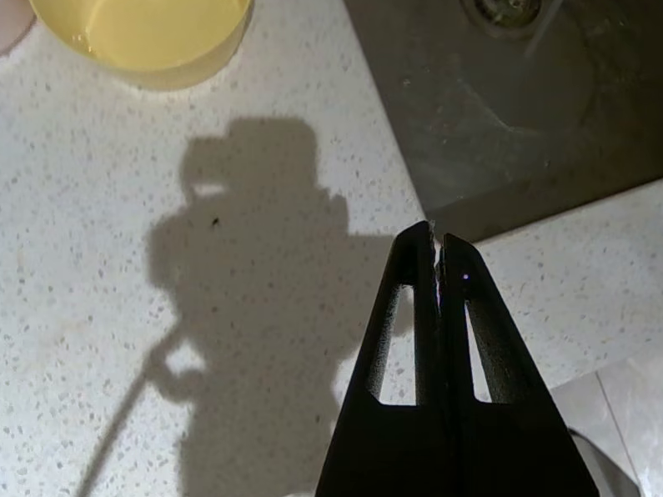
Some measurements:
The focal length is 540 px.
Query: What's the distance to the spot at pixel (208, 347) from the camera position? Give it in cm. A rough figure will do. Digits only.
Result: 32
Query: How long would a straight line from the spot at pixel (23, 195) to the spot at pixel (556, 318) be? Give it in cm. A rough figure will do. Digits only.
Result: 33
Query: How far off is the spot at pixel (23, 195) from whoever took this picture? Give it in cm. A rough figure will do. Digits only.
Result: 33
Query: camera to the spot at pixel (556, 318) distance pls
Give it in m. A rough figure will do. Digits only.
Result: 0.33
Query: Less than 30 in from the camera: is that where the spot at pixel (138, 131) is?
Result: Yes.
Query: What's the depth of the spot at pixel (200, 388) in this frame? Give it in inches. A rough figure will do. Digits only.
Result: 12
